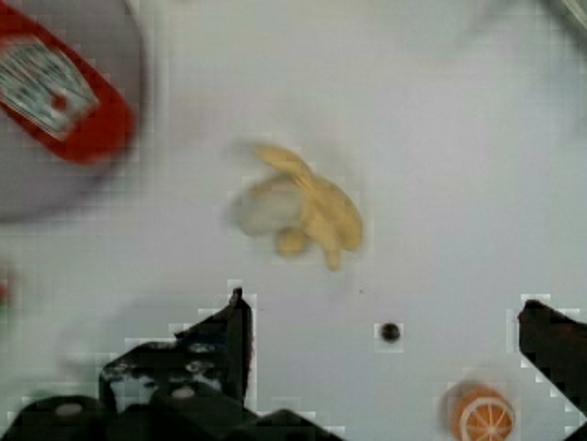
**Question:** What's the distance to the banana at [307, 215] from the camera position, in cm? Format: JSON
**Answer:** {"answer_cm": 48.9}

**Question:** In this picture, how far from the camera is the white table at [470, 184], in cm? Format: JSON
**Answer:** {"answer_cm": 49.0}

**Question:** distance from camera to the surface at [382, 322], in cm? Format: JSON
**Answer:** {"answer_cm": 47.5}

